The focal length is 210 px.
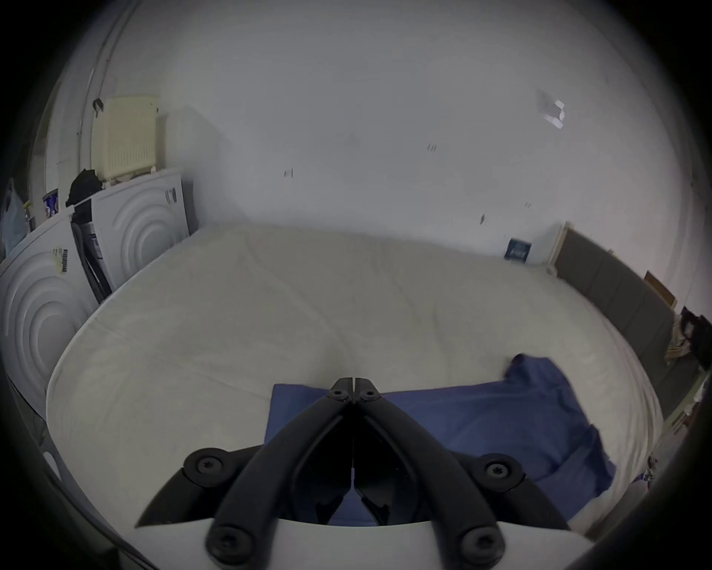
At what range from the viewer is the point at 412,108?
0.69m

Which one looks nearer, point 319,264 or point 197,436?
point 197,436

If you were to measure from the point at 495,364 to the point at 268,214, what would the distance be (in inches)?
43.65

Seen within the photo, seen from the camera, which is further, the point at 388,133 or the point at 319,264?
the point at 388,133

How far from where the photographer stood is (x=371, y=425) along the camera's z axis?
0.232 feet

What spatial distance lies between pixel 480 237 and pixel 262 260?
3.372 feet

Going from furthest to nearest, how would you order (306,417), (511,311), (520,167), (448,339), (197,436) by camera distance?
1. (520,167)
2. (511,311)
3. (448,339)
4. (197,436)
5. (306,417)

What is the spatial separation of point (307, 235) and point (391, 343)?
2.010ft

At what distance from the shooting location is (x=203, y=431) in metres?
0.21

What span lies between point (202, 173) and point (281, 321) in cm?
108.2

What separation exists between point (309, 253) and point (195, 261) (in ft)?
1.32

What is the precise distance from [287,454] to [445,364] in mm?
387

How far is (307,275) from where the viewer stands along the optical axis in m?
0.58

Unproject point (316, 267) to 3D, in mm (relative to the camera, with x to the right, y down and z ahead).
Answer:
(-120, -56, 625)

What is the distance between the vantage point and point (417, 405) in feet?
0.96

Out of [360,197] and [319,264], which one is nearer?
[319,264]

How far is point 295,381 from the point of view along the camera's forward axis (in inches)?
12.26

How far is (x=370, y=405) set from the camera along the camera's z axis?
8.0 cm

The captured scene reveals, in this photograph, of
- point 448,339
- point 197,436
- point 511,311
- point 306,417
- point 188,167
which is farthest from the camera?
point 188,167

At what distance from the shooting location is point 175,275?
497 mm

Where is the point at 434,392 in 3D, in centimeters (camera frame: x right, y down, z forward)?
(13.3, 18.1, 31.5)

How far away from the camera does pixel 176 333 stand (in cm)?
33.8

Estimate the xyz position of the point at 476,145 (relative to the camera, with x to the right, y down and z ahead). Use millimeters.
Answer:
(559, -654, 737)
